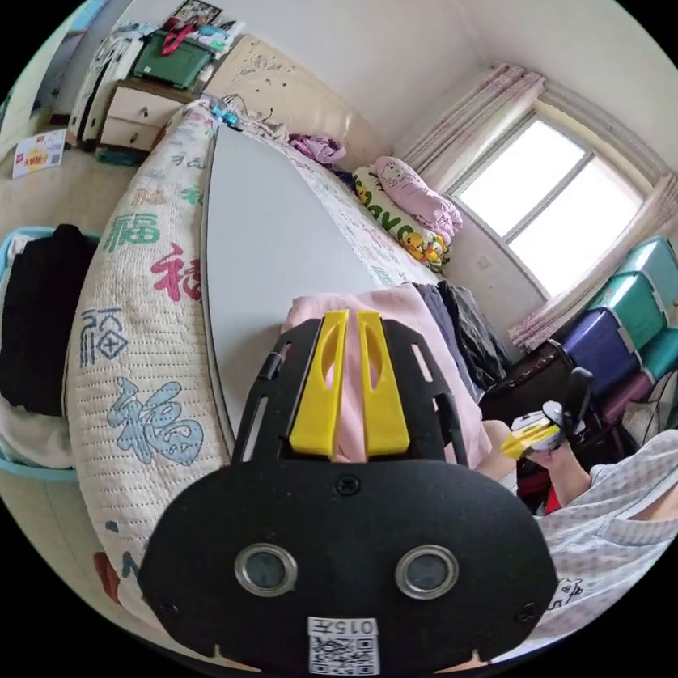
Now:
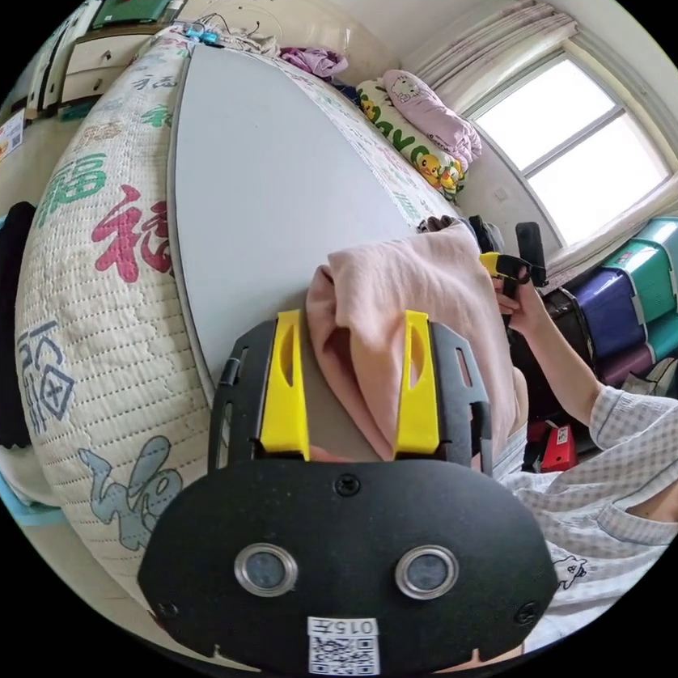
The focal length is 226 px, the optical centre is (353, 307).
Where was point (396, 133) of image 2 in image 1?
[385, 215]
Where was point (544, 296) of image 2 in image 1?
[533, 351]
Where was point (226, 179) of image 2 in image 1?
[239, 251]
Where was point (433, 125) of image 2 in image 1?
[416, 205]
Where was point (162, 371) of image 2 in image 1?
[186, 350]
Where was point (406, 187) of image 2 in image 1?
[386, 262]
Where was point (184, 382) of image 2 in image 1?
[199, 359]
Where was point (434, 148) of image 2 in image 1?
[418, 226]
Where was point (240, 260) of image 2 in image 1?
[243, 301]
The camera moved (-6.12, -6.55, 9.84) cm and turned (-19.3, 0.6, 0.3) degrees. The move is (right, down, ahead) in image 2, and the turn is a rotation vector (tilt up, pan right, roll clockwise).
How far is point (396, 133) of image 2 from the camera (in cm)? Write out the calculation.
Match in image 1: (385, 215)
Lens distortion: too large to triangulate
Estimated depth ≈ 118.3 cm
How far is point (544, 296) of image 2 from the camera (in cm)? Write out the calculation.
Match in image 1: (533, 351)
Lens distortion: too large to triangulate
Estimated depth ≈ 124.9 cm
